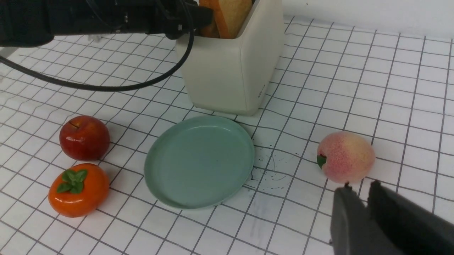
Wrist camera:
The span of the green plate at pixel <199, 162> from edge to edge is 18.7 centimeters.
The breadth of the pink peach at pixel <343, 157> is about 7.7 centimeters.
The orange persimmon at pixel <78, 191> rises 6.4 centimeters from the table.
